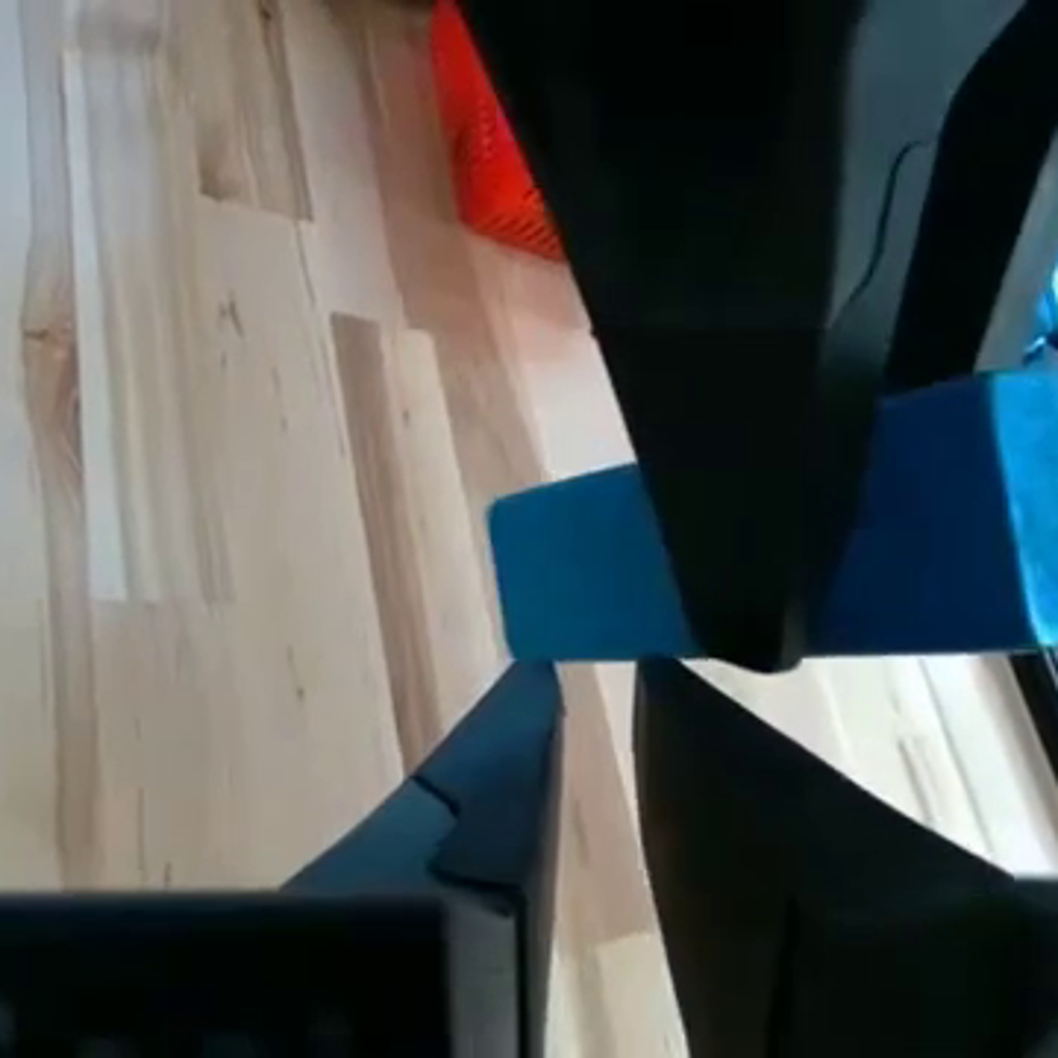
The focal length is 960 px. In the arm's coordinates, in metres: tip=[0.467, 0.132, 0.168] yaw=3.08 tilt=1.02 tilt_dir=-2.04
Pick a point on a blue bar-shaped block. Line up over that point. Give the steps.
Blue bar-shaped block: pixel (962, 577)
Where the gripper would land: (605, 694)
Error right in the picture ~ 0.018 m
Error up in the picture ~ 0.005 m
Picture right, in the arm's axes = (cos(yaw), sin(yaw)) = (cos(3.08), sin(3.08)) = (-0.998, 0.062)
Picture up, in the arm's axes = (-sin(yaw), cos(yaw)) = (-0.062, -0.998)
Move = error right * picture right + error up * picture up = 0.018 * (-0.998, 0.062) + 0.005 * (-0.062, -0.998) = (-0.018, -0.004) m
Target = tip + move = (0.467, 0.132) + (-0.018, -0.004) = (0.449, 0.128) m
Length of the move = sqrt((-0.018)**2 + (-0.004)**2) = 0.018 m
Lined up before moving (within 0.02 m)? 0.018 < 0.02, so yes
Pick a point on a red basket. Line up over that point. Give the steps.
Red basket: pixel (501, 204)
Where the gripper would land: (605, 694)
Error right in the picture ~ 0.079 m, ignoring height (the point only appears left of the landing spot because of the viewpoint)
Error up in the picture ~ 0.287 m
Picture right, in the arm's axes = (cos(yaw), sin(yaw)) = (cos(3.08), sin(3.08)) = (-0.998, 0.062)
Picture up, in the arm's axes = (-sin(yaw), cos(yaw)) = (-0.062, -0.998)
Move = error right * picture right + error up * picture up = 0.079 * (-0.998, 0.062) + 0.287 * (-0.062, -0.998) = (-0.097, -0.282) m
Target = tip + move = (0.467, 0.132) + (-0.097, -0.282) = (0.370, -0.150) m
Length of the move = sqrt((-0.097)**2 + (-0.282)**2) = 0.298 m
Lined up before moving (within 0.02 m)? 0.298 >= 0.02, so no
